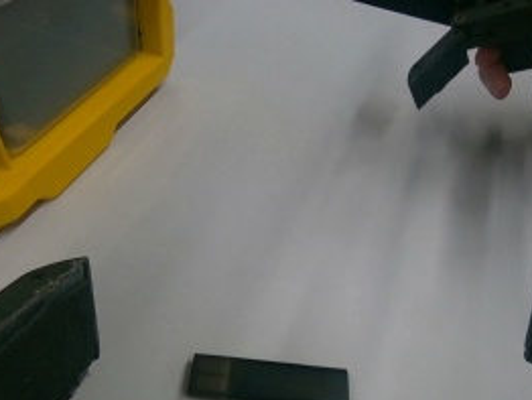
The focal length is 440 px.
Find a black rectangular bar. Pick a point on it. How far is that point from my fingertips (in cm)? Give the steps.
Where the fingertips would meet: at (312, 269), depth ~ 11.2 cm
Black rectangular bar: at (283, 386), depth ~ 16.6 cm
Forward = object depth - fingertip depth = 16.6 - 11.2 = 5.4 cm
Right of the fingertips ~ -0.6 cm
Down from the fingertips ~ 4.8 cm
Straight-line distance = sqrt(forward**2 + right**2 + down**2) = sqrt(5.4**2 + (-0.6)**2 + 4.8**2) = 7.2 cm
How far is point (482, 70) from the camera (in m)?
0.255
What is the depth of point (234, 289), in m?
0.201
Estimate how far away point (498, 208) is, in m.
0.262
